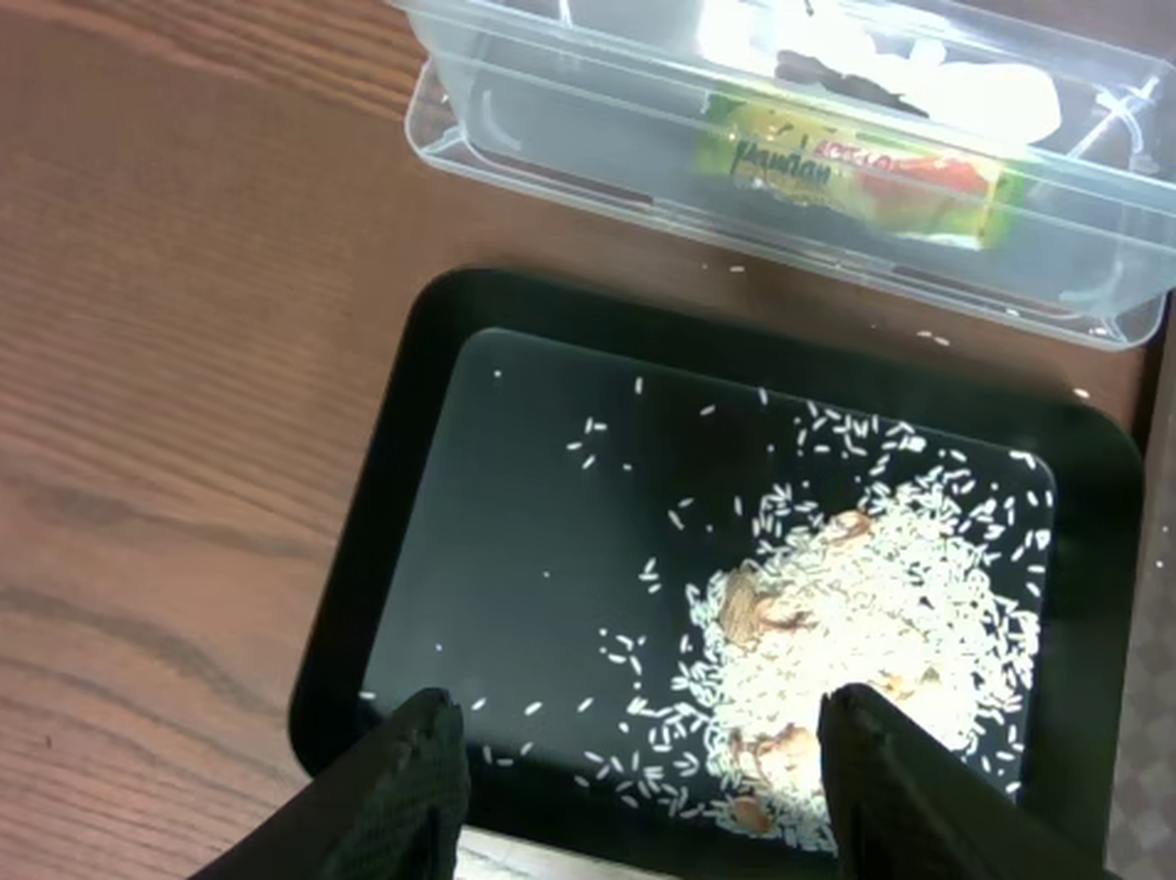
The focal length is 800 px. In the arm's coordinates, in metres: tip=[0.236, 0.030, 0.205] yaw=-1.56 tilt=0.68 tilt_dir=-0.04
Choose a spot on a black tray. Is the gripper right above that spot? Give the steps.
Black tray: at (499, 541)
Spot straight below the gripper: (606, 660)
Gap right in the image ≈ -0.043 m
Gap up in the image ≈ 0.044 m
Image right, in the arm's axes = (cos(yaw), sin(yaw)) = (cos(-1.56), sin(-1.56)) = (0.011, -1.000)
Image up, in the arm's axes = (-sin(yaw), cos(yaw)) = (1.000, 0.011)
Move = gap right × image right + gap up × image up = -0.043 × (0.011, -1.000) + 0.044 × (1.000, 0.011) = (0.044, 0.043) m
New position = tip + move = (0.236, 0.030) + (0.044, 0.043) = (0.280, 0.073) m
Length of the move = √(0.044² + 0.043²) = 0.062 m
Lined up (within 0.02 m)? 0.062 ≥ 0.02, so no
